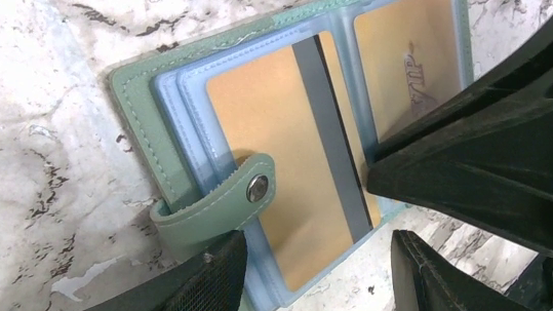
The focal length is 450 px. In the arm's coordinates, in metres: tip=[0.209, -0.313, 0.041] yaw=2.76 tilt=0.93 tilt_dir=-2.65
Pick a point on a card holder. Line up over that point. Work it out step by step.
Card holder: pixel (294, 95)
Where the gripper would land: (284, 225)
Offset right in the image: about 0.006 m
Offset up in the image: about 0.048 m
Image right, in the arm's axes = (cos(yaw), sin(yaw)) = (cos(2.76), sin(2.76)) = (-0.928, 0.372)
Image up, in the arm's axes = (-sin(yaw), cos(yaw)) = (-0.372, -0.928)
Move = offset right * image right + offset up * image up = 0.006 * (-0.928, 0.372) + 0.048 * (-0.372, -0.928) = (-0.023, -0.042) m
Goal = tip + move = (0.209, -0.313) + (-0.023, -0.042) = (0.186, -0.355) m
Length of the move = sqrt((-0.023)^2 + (-0.042)^2) = 0.048 m
Lined up already (within 0.02 m)? 0.048 >= 0.02, so no
